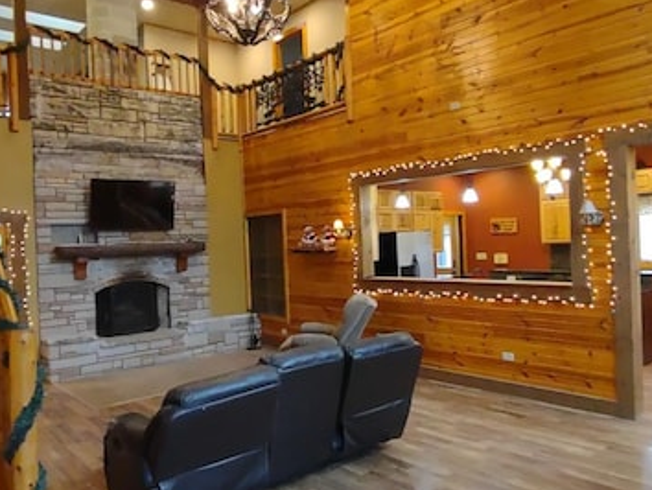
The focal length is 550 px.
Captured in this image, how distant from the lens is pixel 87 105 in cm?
742

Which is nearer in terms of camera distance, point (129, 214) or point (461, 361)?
point (461, 361)

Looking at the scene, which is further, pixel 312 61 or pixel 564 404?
pixel 312 61

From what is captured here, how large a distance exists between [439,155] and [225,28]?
2.74m

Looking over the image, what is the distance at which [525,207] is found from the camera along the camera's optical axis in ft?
29.5

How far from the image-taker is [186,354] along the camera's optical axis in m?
8.06

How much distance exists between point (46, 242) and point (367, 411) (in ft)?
17.0

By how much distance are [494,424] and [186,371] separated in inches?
158

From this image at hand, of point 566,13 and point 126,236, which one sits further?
point 126,236

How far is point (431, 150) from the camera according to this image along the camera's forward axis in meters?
6.15

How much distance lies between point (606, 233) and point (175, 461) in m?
4.01

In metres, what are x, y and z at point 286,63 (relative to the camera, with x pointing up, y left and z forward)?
(3.30, 0.74, 10.09)

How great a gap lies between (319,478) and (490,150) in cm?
362

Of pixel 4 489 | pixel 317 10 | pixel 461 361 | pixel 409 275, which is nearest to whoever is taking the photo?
pixel 4 489

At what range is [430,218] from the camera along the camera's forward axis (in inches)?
351

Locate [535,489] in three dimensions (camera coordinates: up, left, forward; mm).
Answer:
(-1504, -1281, 3434)

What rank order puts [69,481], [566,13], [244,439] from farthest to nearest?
[566,13] → [69,481] → [244,439]

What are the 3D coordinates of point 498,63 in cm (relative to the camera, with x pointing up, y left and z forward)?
(180, -170, 557)

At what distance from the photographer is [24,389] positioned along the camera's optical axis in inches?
87.4

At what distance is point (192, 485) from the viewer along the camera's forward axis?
295cm

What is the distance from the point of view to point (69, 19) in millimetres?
9720

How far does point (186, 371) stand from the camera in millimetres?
7087

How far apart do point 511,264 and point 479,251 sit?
61cm
